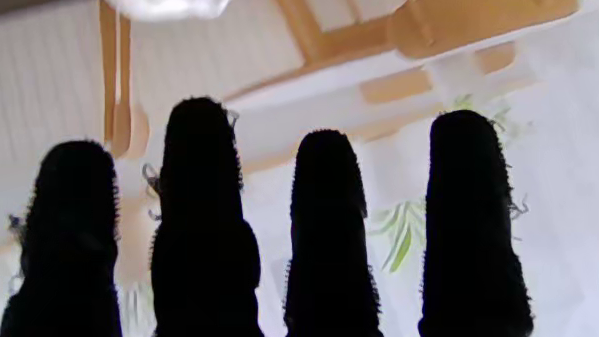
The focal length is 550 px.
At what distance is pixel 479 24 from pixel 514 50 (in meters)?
0.041

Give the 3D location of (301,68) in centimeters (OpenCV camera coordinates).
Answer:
(0.1, -8.2, 44.1)

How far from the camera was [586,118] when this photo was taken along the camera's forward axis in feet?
1.572

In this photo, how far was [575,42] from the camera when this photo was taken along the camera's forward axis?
1.564 ft

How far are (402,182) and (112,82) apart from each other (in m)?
0.244

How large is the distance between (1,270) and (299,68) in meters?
0.268

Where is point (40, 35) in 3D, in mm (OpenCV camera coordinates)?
(-198, -101, 400)

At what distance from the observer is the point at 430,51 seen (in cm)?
45.4

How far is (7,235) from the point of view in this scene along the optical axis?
39.1 cm

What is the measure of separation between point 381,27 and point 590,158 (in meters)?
0.214

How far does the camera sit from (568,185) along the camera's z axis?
1.564 feet

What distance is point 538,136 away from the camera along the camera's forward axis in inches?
18.67

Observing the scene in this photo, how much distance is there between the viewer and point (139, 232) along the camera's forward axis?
1.319 ft

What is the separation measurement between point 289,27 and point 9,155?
238 millimetres

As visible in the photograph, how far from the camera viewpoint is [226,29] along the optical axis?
0.435 m

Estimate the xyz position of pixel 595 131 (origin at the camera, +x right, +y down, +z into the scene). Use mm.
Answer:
(255, -33, 480)

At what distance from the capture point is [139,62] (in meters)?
0.420
